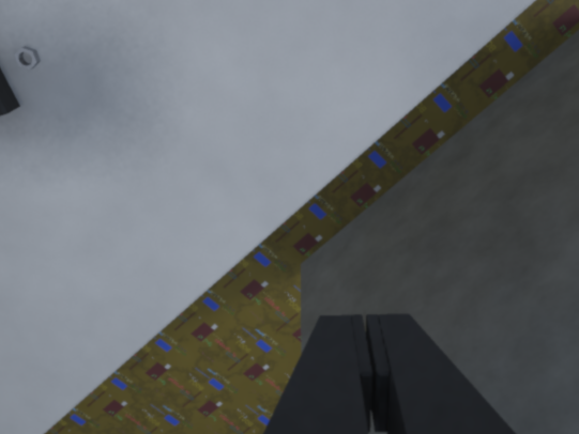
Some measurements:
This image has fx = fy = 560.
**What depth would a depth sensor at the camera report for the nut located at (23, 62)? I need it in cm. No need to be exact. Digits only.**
29

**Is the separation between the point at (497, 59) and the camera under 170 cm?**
yes

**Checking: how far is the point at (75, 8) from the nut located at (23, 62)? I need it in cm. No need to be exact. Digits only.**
4

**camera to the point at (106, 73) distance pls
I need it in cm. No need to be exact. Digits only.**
29

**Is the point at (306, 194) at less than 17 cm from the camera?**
no

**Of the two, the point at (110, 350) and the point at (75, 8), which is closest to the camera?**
point at (75, 8)

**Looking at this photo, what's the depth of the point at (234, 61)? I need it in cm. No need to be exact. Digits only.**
29

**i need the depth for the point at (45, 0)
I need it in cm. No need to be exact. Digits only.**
28

